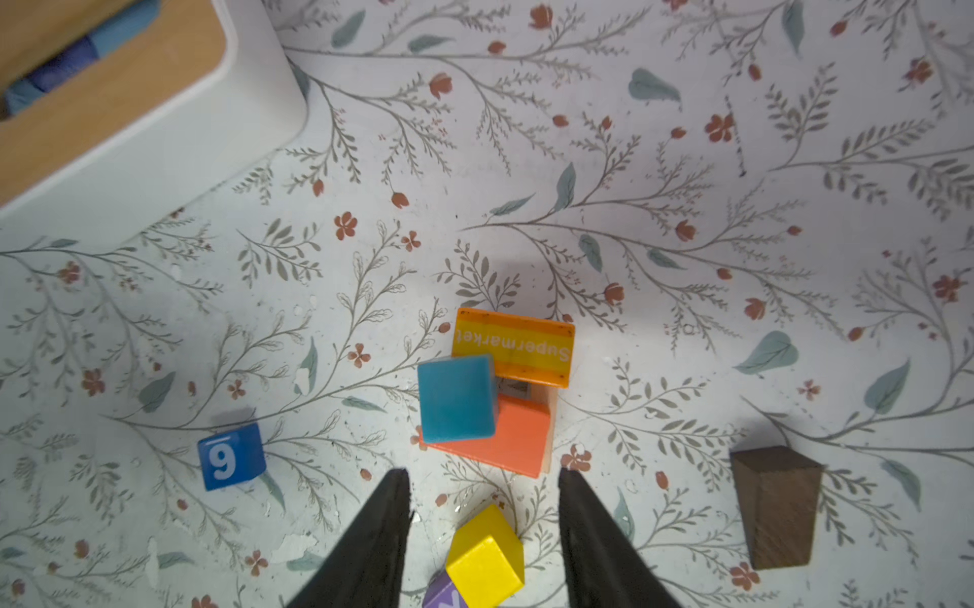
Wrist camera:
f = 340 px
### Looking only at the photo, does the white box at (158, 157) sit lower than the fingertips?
No.

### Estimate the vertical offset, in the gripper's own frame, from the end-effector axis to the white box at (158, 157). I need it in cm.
The TCP, moving up or down in the end effector's frame to center on the white box at (158, 157), needs to go 6.6 cm up.

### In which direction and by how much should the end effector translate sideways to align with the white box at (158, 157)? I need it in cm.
I'd say 18.3 cm to the left.

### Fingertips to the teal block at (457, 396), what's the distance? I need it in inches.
I estimate 1.8 in.

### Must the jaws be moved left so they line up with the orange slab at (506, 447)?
no

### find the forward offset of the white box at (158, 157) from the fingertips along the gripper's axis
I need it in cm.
14.6 cm along the approach axis.

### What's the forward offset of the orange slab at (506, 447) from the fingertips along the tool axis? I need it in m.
The orange slab at (506, 447): 0.051 m.

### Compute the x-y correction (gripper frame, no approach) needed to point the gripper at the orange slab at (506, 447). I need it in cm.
You'd move 1.2 cm to the right and 4.5 cm down.

